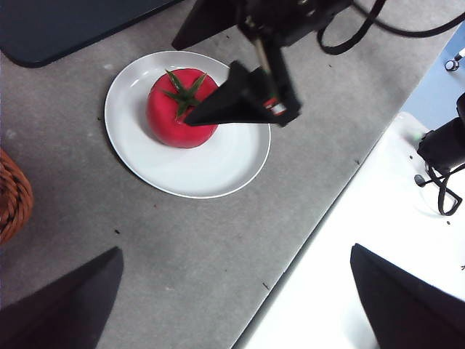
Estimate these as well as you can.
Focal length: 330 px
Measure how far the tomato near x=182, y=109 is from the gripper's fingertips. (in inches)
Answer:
9.3
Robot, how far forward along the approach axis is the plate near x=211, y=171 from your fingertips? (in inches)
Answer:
9.6
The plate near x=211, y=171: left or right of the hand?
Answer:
left
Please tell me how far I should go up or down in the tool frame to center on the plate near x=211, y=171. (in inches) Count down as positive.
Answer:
2.2
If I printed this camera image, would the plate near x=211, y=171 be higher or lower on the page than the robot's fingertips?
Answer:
higher
